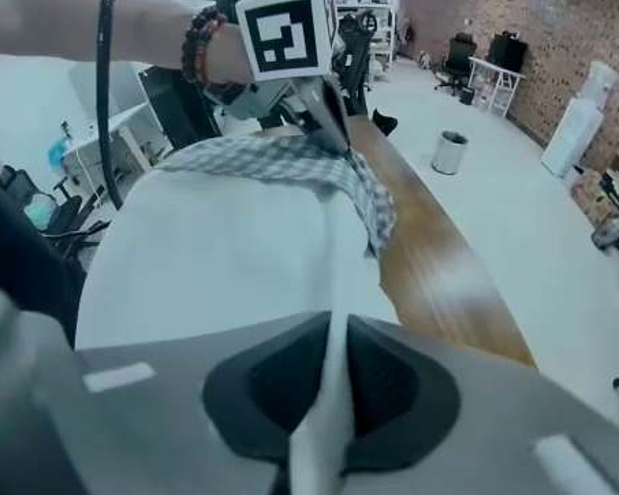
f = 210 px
Prompt: Quick one: depth of the spot at pixel [444, 181] (centimeters)?
Response: 147

Prompt: What's the camera depth reading for the spot at pixel [427, 99] (centimeters)?
Response: 256

Prompt: Check whether the distance from the camera to the spot at pixel [402, 131] exceeds 150 cm.
Response: Yes.

Prompt: The spot at pixel [502, 204] vs the spot at pixel [437, 126]: is the first one farther from the camera?
Response: No.

Prompt: Find the distance between the spot at pixel [469, 235] and the camera. I need it in centimeters.
Response: 117

Prompt: What's the distance to the spot at pixel [452, 164] from the camera position (centimeters)?
Response: 141

